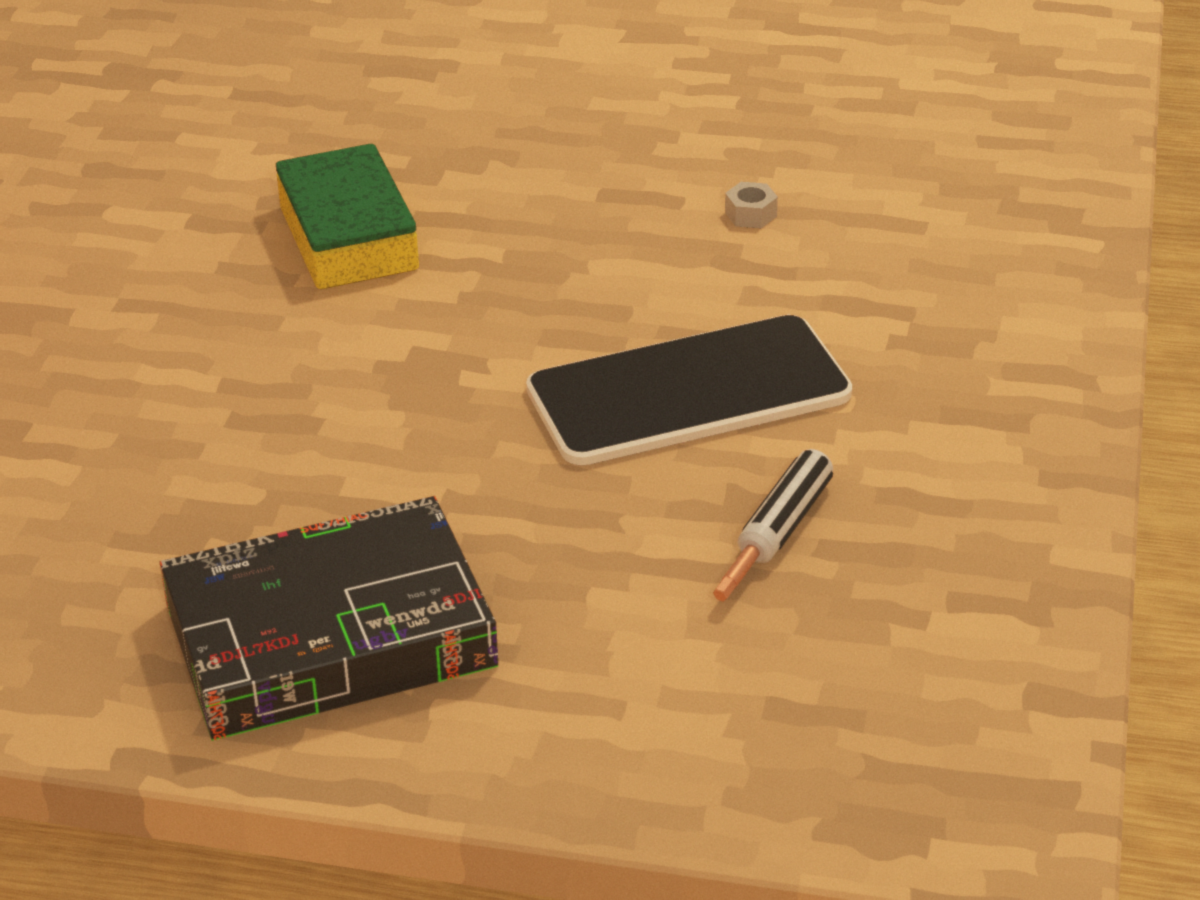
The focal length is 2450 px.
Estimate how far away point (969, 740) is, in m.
1.063
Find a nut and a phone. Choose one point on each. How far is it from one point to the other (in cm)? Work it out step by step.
Nut: at (751, 204), depth ≈ 136.9 cm
Phone: at (686, 389), depth ≈ 124.6 cm
Offset in the image plane ≈ 11.4 cm
Depth offset = 136.9 - 124.6 = 12.3 cm
Total distance = √(offset in the image plane² + depth offset²) = √(11.4² + 12.3²) = 16.8 cm
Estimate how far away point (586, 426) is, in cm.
122.4
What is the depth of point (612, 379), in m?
1.254
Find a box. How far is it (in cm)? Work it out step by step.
Location: (327, 616)
Opposite edges: (182, 651), (473, 576)
Size in pixels = √((473 - 182)² + (651 - 576)²) = 301 px
Actual size ≈ 13.3 cm
Depth = focal length · actual size / size in pixels = 2450 · 13.3 / 301 = 108.3 cm
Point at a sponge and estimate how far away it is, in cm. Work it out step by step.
Location: (347, 216)
Opposite edges: (289, 227), (405, 203)
Size in pixels = √((405 - 289)² + (227 - 203)²) = 118 px
Actual size ≈ 6.6 cm
Depth = focal length · actual size / size in pixels = 2450 · 6.6 / 118 = 137.0 cm
